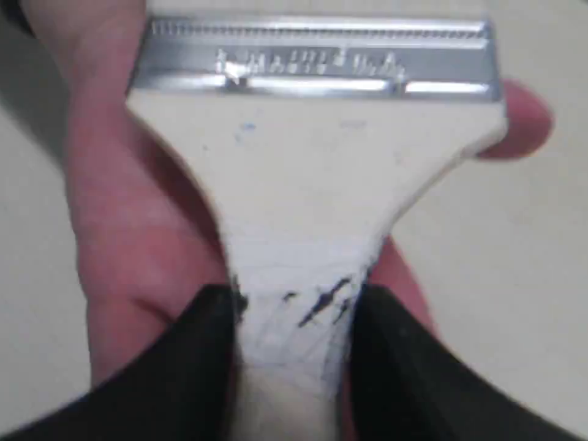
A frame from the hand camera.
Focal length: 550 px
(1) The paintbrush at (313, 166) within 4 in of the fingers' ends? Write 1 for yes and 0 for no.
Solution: 1
